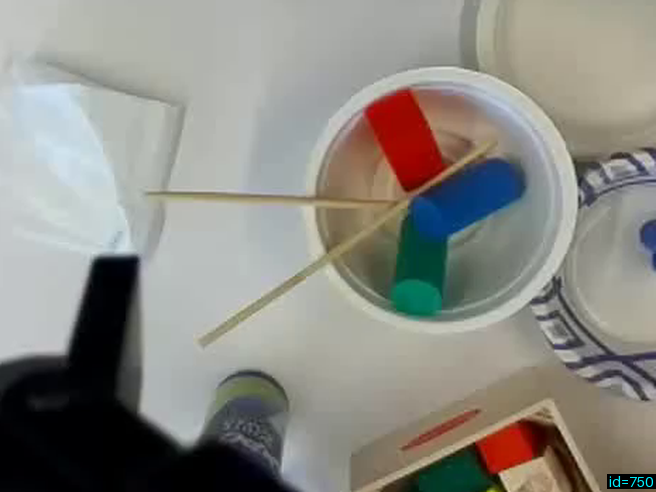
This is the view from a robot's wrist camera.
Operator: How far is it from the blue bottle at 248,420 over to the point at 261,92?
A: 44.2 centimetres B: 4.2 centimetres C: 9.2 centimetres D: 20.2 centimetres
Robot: D: 20.2 centimetres
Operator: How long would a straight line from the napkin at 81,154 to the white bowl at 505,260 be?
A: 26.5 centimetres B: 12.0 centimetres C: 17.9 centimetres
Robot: A: 26.5 centimetres
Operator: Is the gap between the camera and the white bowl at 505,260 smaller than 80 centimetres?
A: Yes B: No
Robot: A: Yes
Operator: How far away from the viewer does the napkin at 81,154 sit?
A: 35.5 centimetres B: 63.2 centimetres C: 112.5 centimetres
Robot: B: 63.2 centimetres
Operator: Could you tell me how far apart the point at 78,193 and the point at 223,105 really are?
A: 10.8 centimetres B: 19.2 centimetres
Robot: A: 10.8 centimetres
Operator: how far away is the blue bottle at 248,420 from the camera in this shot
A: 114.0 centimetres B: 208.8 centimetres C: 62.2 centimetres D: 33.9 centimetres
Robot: C: 62.2 centimetres
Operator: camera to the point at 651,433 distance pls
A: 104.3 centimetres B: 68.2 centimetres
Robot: B: 68.2 centimetres
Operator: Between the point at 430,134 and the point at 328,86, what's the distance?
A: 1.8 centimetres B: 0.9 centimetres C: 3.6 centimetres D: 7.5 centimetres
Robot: D: 7.5 centimetres
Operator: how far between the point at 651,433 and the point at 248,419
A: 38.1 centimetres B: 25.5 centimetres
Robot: B: 25.5 centimetres
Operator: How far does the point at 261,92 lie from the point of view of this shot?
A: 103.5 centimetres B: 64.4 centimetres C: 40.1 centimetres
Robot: B: 64.4 centimetres
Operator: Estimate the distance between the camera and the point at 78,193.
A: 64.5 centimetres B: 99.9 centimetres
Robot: A: 64.5 centimetres
